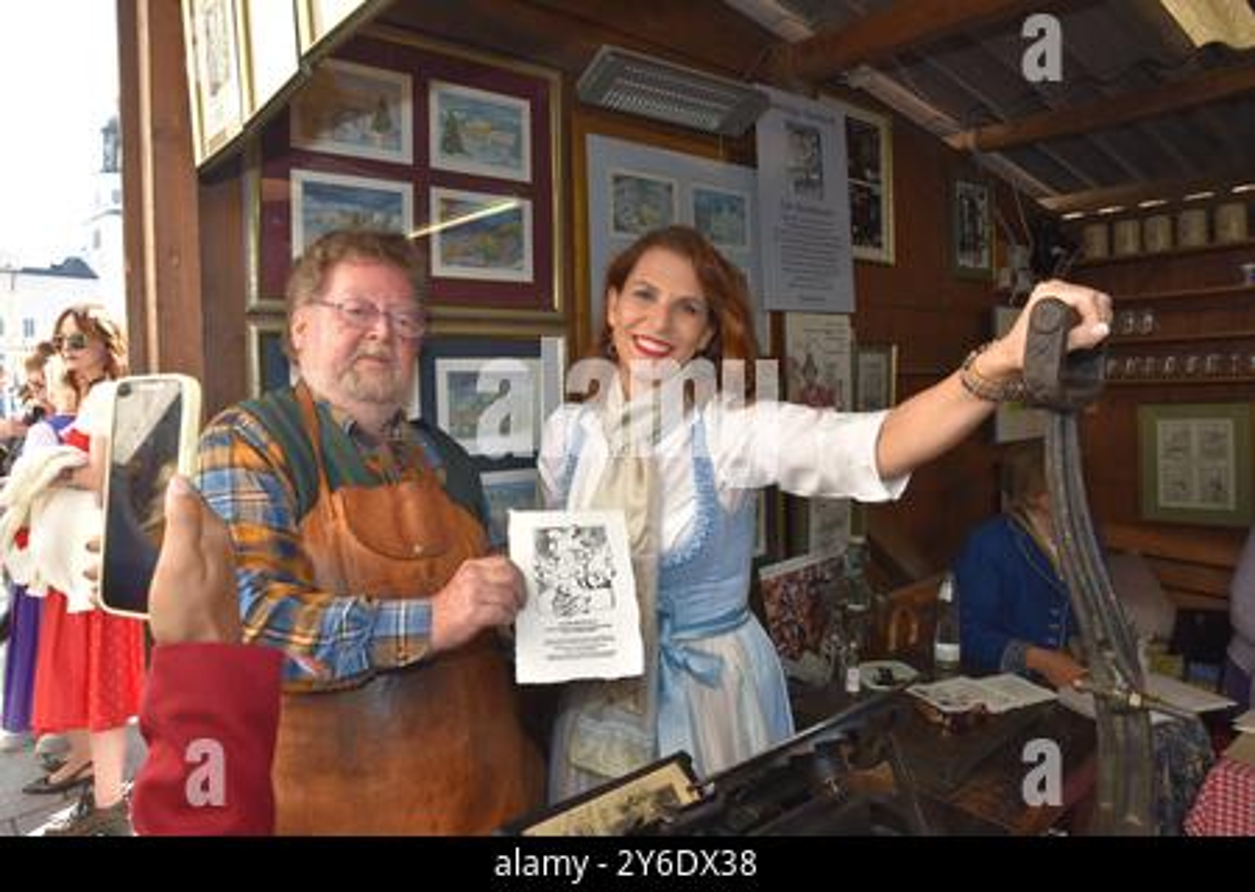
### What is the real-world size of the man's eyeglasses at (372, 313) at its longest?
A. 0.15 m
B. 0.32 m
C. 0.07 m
A.

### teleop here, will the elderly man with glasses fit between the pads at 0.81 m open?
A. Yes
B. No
A.

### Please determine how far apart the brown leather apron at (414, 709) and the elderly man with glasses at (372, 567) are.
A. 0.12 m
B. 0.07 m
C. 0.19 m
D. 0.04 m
C.

